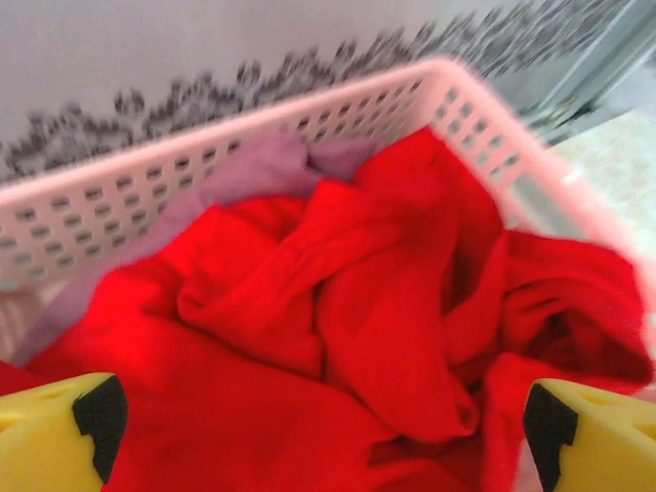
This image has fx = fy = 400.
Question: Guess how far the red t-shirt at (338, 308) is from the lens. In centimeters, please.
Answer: 18.2 cm

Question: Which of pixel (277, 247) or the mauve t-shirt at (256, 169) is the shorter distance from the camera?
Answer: Pixel (277, 247)

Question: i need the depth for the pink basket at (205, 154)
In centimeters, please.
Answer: 21.4 cm

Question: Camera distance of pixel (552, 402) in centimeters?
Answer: 8.4 cm

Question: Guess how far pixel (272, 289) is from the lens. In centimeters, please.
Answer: 17.3 cm

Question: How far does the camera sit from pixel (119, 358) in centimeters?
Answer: 15.6 cm

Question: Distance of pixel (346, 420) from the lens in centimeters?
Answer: 16.6 cm

